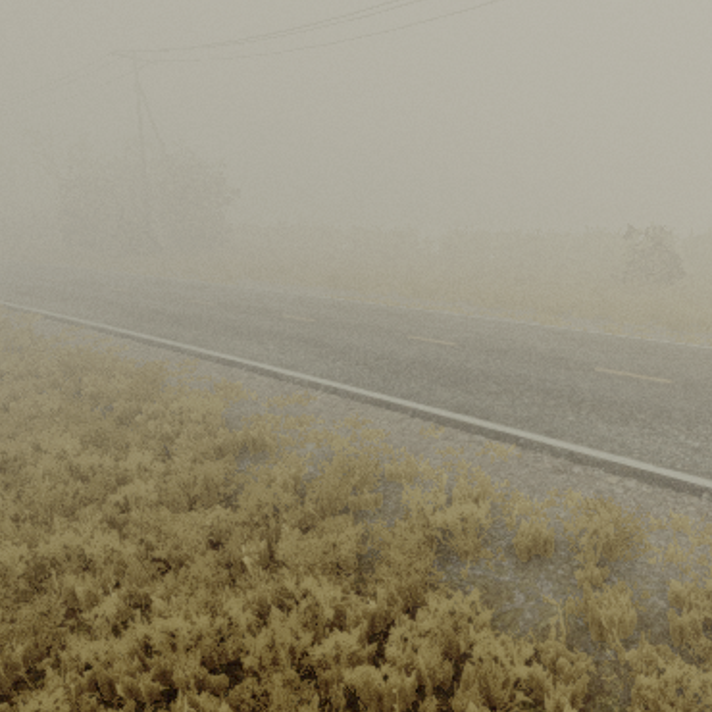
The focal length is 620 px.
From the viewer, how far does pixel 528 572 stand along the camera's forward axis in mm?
6241

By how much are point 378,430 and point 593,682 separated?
572cm

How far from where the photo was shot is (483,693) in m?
4.68

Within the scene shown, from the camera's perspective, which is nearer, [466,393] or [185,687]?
[185,687]

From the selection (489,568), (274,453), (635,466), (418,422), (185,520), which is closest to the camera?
(489,568)

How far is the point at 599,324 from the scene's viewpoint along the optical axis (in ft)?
57.3

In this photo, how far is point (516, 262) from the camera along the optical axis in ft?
98.6

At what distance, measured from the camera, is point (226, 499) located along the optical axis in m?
8.53

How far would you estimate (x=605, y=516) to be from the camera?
5912mm

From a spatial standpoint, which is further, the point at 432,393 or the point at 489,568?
the point at 432,393

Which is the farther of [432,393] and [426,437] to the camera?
[432,393]

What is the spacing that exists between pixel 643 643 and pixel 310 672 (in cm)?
291

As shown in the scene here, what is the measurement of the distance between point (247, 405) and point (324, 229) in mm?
33125

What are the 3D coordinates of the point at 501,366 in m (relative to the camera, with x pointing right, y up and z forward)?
(3.07, -0.25, 12.72)

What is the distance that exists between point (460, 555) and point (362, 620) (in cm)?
147

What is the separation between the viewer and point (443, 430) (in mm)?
9920

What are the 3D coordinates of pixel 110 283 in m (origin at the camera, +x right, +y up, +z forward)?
(-10.49, 3.01, 27.72)

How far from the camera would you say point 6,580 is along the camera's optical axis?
6.35 metres

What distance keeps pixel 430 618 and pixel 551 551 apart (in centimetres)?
197

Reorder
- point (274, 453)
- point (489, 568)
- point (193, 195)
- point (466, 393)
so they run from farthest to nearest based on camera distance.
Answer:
point (193, 195) → point (466, 393) → point (274, 453) → point (489, 568)

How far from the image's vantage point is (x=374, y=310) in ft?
64.1
